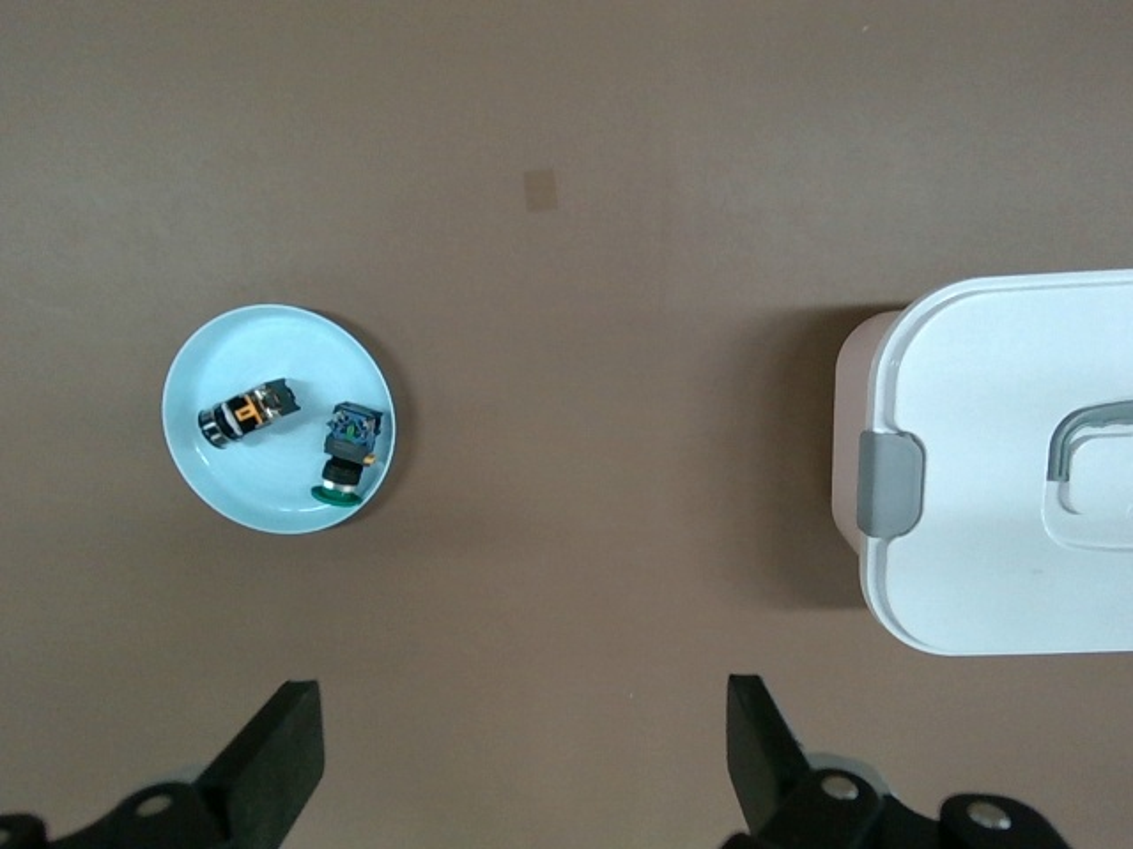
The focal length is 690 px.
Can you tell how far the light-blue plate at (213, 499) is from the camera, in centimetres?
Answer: 55.4 centimetres
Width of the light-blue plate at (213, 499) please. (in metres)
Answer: 0.184 metres
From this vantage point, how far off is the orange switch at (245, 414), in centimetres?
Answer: 52.0 centimetres
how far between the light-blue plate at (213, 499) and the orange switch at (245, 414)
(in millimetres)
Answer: 87 millimetres
